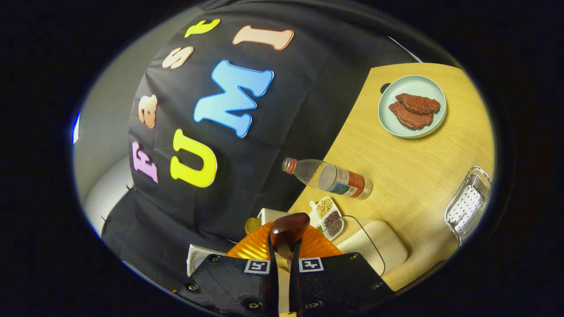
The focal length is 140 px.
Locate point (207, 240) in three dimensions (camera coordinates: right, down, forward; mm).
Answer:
(-535, 634, 742)

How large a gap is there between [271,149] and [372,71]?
1.937ft

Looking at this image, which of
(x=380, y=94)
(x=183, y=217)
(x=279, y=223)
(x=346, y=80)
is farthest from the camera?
(x=183, y=217)

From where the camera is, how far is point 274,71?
0.47 m

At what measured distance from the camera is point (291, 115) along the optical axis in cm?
55.0

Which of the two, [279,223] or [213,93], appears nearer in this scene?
[279,223]

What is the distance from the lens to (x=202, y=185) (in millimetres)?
689

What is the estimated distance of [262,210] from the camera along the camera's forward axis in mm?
492

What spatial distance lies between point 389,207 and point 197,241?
1119mm

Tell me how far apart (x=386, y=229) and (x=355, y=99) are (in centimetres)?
56.2

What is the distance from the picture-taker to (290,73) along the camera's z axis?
0.47 meters

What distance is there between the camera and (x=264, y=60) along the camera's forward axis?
1.476ft

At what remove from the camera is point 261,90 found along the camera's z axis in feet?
1.67

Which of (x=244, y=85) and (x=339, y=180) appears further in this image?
(x=244, y=85)

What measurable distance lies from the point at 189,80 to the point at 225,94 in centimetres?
26.1

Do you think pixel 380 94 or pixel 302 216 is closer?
pixel 302 216

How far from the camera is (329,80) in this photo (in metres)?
0.48

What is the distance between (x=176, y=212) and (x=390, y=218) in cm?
109.9

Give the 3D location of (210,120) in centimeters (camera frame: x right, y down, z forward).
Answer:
(-33.2, -20.9, 56.5)

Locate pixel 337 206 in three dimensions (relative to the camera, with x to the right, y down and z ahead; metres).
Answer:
(0.154, 0.150, 0.371)

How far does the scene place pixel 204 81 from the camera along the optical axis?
49.0cm

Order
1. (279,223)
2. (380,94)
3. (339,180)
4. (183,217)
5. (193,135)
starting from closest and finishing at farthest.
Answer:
(279,223), (339,180), (380,94), (193,135), (183,217)

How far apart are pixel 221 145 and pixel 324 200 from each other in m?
0.51
